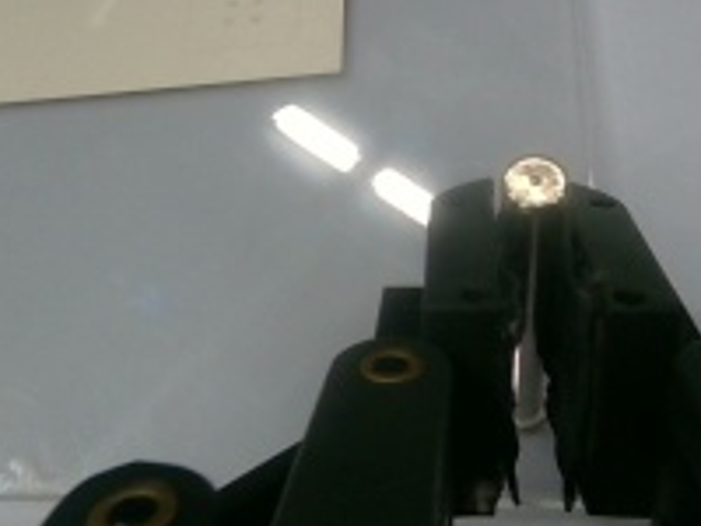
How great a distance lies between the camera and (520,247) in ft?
0.32

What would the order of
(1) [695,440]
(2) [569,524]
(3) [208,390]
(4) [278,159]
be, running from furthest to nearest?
(4) [278,159] → (3) [208,390] → (2) [569,524] → (1) [695,440]

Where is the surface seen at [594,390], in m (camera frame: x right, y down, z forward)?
(0.025, 0.013, 0.077)

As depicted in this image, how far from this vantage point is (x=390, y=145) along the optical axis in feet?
0.52

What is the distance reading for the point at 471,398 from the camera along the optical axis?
8.0cm

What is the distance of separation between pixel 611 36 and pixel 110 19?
0.12 meters

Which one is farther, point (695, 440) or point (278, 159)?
point (278, 159)

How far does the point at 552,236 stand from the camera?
3.72 inches

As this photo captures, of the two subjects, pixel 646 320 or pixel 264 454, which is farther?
pixel 264 454

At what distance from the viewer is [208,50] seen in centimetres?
17.9

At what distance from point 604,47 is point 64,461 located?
0.444ft

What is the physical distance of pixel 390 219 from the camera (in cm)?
15.0

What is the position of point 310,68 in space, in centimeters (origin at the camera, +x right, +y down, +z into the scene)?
(-0.9, -4.4, 17.2)

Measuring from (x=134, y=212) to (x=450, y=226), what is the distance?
8.7 cm

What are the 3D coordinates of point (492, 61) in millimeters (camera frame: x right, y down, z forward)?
(32, -45, 166)

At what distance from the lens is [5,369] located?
0.488ft

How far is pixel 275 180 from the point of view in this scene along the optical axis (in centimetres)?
15.9

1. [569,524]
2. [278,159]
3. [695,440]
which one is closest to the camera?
[695,440]

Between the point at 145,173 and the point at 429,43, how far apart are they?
0.07 meters

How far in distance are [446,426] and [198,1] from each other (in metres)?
0.15

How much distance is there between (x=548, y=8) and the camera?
17.1 centimetres

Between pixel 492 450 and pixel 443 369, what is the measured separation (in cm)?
1.4
